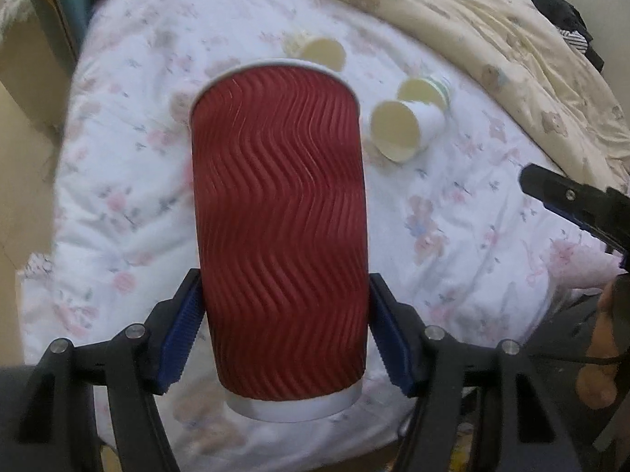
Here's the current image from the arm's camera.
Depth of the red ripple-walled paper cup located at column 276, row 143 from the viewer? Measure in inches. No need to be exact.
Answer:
About 3 in
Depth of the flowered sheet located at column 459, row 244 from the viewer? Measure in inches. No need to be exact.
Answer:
About 10 in
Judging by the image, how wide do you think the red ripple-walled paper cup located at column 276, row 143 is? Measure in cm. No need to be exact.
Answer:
About 6 cm
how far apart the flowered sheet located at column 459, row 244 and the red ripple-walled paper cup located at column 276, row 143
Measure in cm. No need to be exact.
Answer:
About 27 cm
